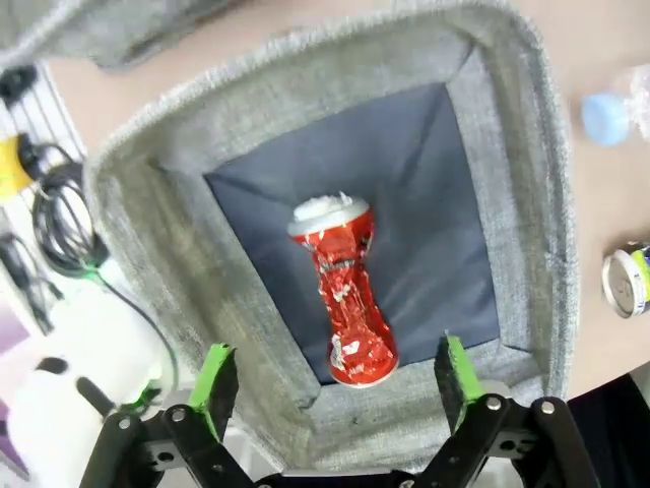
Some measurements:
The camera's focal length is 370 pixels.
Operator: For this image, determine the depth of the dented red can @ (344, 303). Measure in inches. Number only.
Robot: 8.4
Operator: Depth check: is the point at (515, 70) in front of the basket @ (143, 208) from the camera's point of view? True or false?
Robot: True.
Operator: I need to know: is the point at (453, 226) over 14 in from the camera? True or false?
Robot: False.
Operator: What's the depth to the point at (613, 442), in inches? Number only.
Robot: 17.7
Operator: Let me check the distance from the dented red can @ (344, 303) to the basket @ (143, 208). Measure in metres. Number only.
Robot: 0.129
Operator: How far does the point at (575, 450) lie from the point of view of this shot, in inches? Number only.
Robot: 2.6
